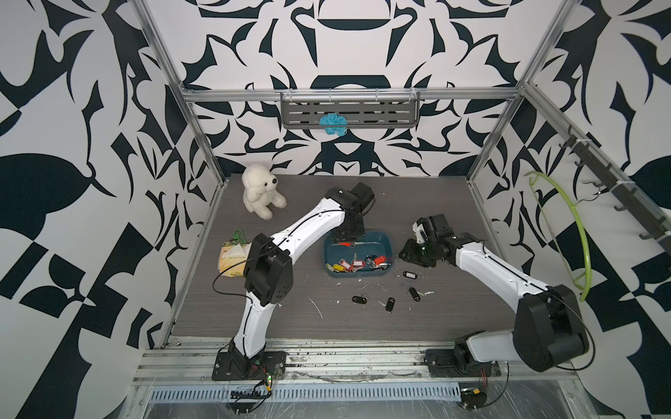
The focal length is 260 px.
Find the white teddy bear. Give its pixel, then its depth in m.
(260, 193), 0.979 m
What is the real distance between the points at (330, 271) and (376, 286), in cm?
16.6
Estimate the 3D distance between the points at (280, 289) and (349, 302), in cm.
40.6
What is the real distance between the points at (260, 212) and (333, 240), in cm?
40.8
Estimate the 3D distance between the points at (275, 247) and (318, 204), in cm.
14.7
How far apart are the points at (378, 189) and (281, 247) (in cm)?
82.6
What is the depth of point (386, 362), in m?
0.766
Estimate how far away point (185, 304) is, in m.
0.877
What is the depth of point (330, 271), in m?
0.918
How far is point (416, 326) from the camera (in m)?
0.835
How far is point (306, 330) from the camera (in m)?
0.816
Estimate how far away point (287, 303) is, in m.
0.869
